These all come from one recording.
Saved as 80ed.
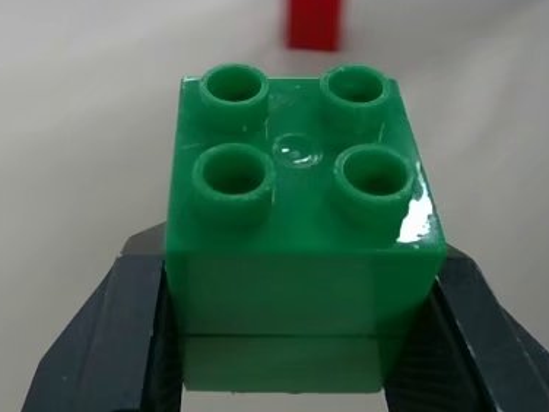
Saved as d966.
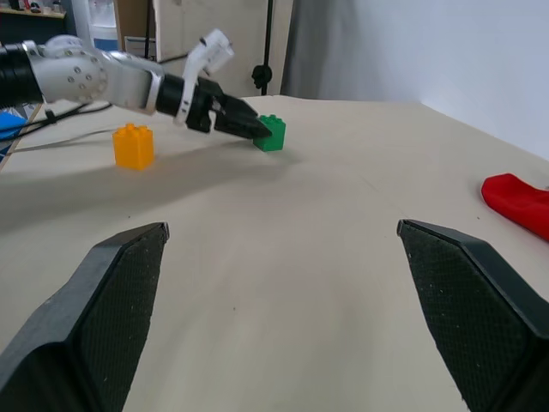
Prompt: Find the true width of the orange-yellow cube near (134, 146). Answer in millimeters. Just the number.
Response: 40

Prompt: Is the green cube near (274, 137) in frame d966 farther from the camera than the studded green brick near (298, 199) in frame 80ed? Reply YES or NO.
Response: YES

